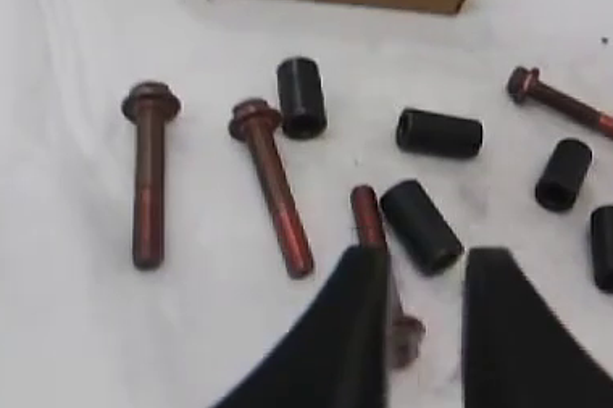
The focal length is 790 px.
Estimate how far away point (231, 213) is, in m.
0.275
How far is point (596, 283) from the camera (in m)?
0.311
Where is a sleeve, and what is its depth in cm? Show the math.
Pixel: (421, 224)
Opposite edges: (392, 186), (447, 268)
Size in pixels = sqrt((447 - 392)^2 + (268 - 186)^2) = 99 px
Actual size ≈ 3.6 cm
Distance from the camera = focal length * actual size / size in pixels = 790 * 3.6 / 99 = 28.7 cm
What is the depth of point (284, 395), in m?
0.077
